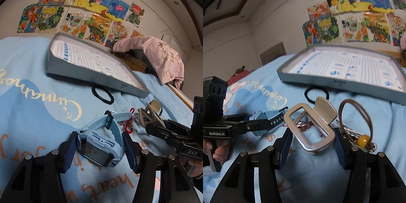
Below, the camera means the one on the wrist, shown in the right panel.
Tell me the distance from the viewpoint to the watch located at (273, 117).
15.7 cm
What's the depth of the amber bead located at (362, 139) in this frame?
9.5 cm
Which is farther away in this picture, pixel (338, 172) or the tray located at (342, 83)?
The tray located at (342, 83)
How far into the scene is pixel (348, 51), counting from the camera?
31.4 cm
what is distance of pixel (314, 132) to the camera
13.3 cm
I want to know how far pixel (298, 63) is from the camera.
33.5 cm
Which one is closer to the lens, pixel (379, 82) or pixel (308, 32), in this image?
Pixel (379, 82)
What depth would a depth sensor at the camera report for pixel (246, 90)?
27.5 cm
